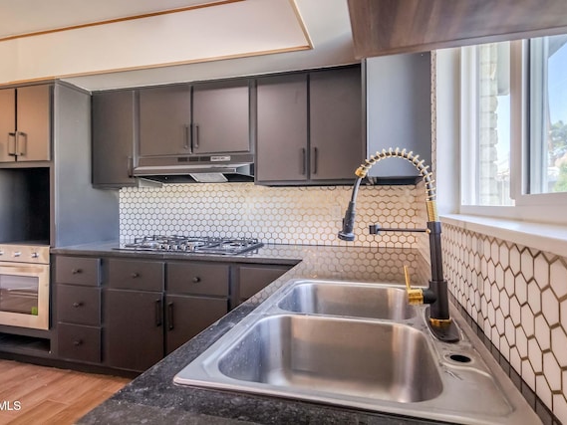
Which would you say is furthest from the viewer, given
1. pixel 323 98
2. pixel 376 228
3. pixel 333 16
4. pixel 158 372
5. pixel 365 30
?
pixel 323 98

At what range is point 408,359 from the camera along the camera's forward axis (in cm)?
86

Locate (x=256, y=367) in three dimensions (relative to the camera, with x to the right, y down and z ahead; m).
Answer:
(-0.07, 0.40, 0.83)

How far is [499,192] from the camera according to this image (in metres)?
1.19

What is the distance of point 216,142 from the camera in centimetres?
250

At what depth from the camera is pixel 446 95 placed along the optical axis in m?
1.53

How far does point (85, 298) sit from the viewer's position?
2.33 m

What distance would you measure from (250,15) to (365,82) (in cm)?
78

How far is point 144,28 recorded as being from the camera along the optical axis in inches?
82.4

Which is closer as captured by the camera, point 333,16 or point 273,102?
point 333,16

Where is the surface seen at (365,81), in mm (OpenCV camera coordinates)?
(481, -779, 1954)

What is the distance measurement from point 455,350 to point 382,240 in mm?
1799

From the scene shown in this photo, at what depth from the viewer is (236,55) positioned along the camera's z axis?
6.67ft

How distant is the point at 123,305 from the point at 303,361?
1.80 m

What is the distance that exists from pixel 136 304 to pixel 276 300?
1603 millimetres

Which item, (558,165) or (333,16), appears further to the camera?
(333,16)

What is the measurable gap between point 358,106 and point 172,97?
4.71ft

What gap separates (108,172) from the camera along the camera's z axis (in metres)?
2.69

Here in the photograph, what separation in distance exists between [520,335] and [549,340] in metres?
0.10

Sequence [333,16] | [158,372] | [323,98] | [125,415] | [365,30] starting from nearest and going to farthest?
[125,415] < [158,372] < [365,30] < [333,16] < [323,98]

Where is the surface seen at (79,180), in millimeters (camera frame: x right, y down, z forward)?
(-1669, -261, 2593)

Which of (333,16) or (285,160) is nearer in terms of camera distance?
(333,16)

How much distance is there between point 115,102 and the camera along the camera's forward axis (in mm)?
2667
